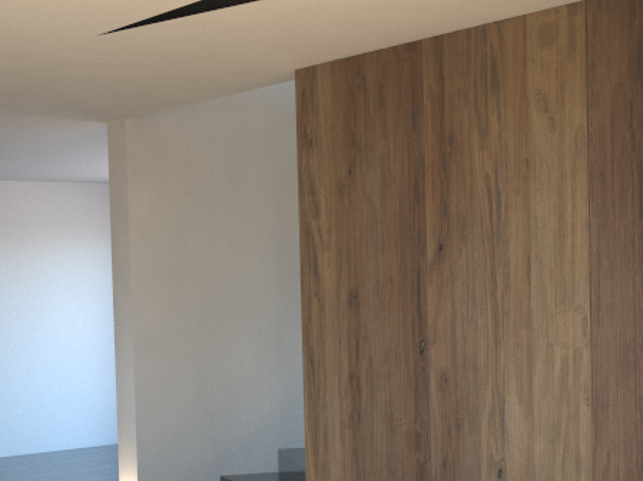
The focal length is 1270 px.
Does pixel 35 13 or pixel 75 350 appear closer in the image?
pixel 35 13

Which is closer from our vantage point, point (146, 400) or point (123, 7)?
point (123, 7)

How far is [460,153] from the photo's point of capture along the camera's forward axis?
226 inches

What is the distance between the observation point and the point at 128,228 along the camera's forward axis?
822cm

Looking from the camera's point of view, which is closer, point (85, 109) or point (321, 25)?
point (321, 25)

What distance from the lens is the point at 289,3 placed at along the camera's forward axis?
5087mm

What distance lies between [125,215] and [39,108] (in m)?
0.99

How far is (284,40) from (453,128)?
0.86 metres

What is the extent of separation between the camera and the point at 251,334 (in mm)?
8588

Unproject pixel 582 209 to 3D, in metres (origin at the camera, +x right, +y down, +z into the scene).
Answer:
(1.05, -0.12, 5.25)

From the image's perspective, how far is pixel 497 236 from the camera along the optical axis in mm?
5586

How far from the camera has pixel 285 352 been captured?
340 inches

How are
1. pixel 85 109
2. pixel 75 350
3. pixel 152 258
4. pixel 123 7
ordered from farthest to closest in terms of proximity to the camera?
pixel 75 350
pixel 152 258
pixel 85 109
pixel 123 7

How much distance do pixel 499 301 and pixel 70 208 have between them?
25.9 ft

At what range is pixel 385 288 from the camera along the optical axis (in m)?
6.10

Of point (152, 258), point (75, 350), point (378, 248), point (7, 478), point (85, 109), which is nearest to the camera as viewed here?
point (378, 248)

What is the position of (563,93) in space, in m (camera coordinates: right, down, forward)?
(0.98, -0.59, 5.33)

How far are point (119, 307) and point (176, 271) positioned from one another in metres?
0.45

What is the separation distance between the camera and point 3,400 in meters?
12.1

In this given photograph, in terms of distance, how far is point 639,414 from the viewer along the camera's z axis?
16.5 feet

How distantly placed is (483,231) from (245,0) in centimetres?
177

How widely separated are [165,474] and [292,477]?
2.90 feet

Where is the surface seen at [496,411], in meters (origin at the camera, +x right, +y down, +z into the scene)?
(0.76, 0.75, 5.58)
